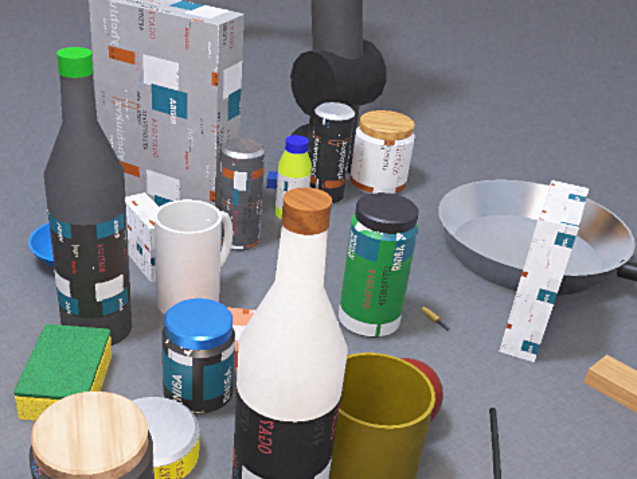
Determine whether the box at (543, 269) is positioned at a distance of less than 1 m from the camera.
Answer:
Yes
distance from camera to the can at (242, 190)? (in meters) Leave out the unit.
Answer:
0.942
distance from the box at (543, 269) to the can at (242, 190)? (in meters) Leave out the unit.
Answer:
0.355
